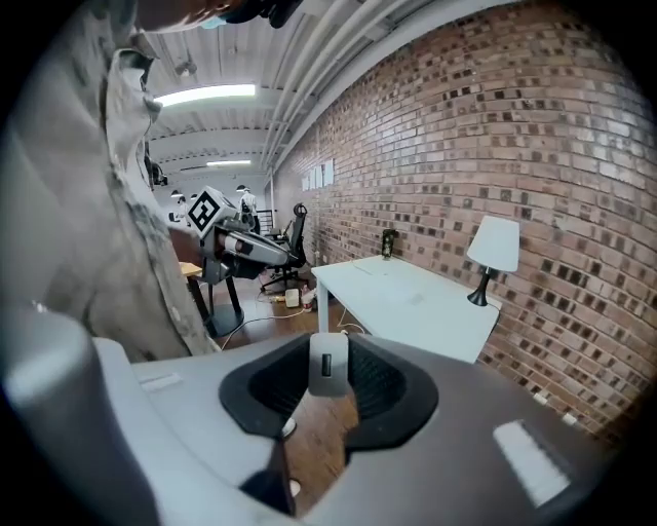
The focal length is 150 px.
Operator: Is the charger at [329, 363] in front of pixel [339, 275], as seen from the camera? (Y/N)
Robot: Y
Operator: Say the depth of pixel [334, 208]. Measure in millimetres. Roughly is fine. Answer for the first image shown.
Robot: 1770 mm
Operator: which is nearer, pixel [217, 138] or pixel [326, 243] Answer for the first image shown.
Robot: pixel [326, 243]
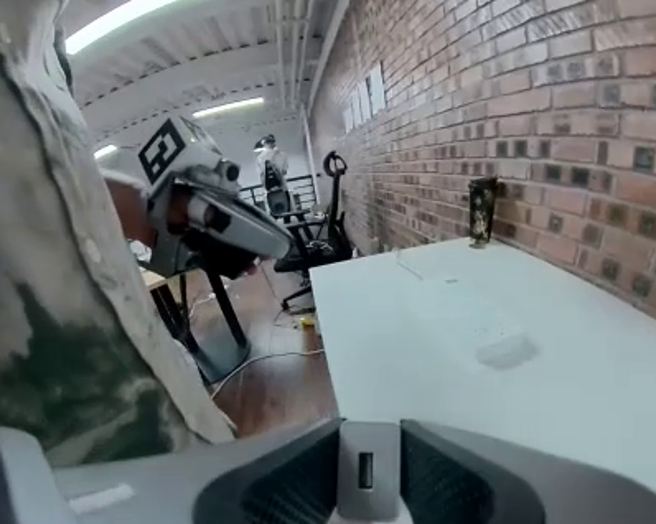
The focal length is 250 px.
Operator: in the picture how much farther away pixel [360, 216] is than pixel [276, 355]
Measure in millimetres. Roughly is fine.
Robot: 1121 mm
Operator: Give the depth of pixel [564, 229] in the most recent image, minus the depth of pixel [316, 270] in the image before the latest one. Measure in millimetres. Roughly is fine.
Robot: -403 mm
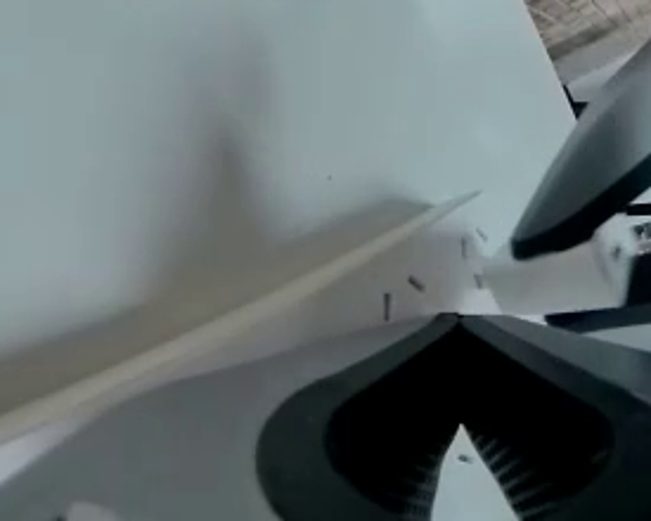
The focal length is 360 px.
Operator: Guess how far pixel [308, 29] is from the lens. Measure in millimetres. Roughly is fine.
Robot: 131 mm
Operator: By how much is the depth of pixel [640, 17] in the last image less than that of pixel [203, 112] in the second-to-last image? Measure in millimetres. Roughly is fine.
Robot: 3686 mm
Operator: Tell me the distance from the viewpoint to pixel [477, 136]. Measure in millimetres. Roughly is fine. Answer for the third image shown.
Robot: 190 mm
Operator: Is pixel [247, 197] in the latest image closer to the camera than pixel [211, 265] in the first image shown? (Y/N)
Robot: Y
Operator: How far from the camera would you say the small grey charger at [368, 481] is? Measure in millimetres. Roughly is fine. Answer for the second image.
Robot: 79 mm
